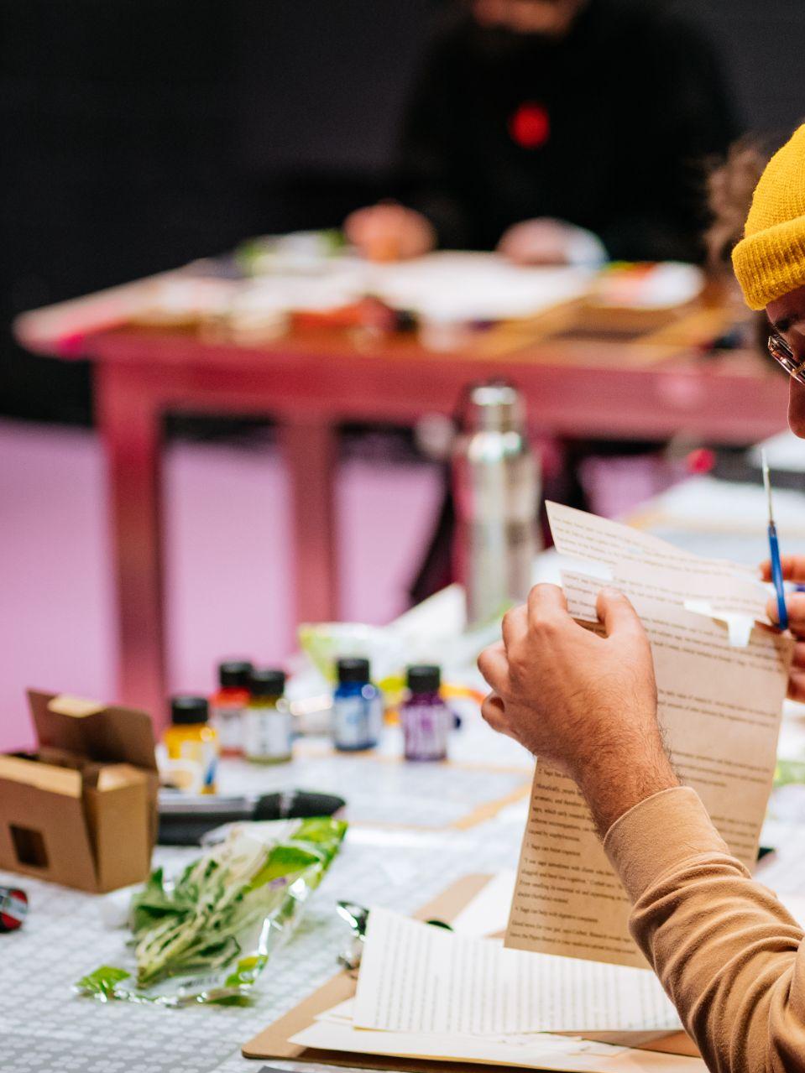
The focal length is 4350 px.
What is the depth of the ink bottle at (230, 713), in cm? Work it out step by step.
Edges: (236, 659), (224, 755)
Physical size: about 7.1 cm
Apparent size = sqrt((236 - 224)^2 + (755 - 659)^2) = 97 px
Distance from the camera = focal length * physical size / apparent size = 4350 * 7.1 / 97 = 318.4 cm
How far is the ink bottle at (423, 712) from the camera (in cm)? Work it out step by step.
Edges: (426, 664), (426, 761)
Physical size: about 7.2 cm
Apparent size = 761 - 664 = 97 px
Distance from the camera = focal length * physical size / apparent size = 4350 * 7.2 / 97 = 322.9 cm
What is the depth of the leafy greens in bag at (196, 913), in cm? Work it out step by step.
Edges: (77, 990), (346, 824)
Physical size: about 21.0 cm
Apparent size = sqrt((346 - 77)^2 + (990 - 824)^2) = 316 px
Distance from the camera = focal length * physical size / apparent size = 4350 * 21.0 / 316 = 289.1 cm
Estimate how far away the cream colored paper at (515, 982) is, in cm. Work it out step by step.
Edges: (360, 968), (680, 1019)
Physical size: about 21.2 cm
Apparent size = sqrt((680 - 360)^2 + (1019 - 968)^2) = 324 px
Distance from the camera = focal length * physical size / apparent size = 4350 * 21.2 / 324 = 284.6 cm
